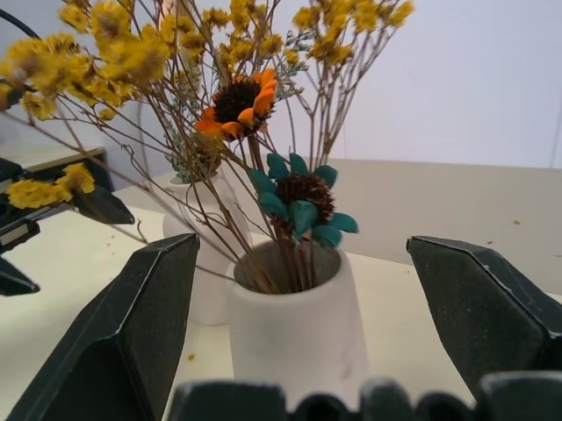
the tall vase seen at [294, 317] z distance from camera: 14.3 cm
far object the spot at [543, 42] vs the spot at [471, 364]: the spot at [543, 42]
the spot at [544, 159] distance to camera: 58.5 cm
the spot at [305, 317] → the tall vase seen at [294, 317] length: 0.4 cm
the spot at [439, 243] camera depth: 8.7 cm
the spot at [471, 364] ↔ the spot at [543, 42] distance: 64.8 cm
lens-to-spot at [305, 317] distance: 14.3 cm
nearer to lens (the spot at [468, 366] / the spot at [265, 303]): the spot at [468, 366]
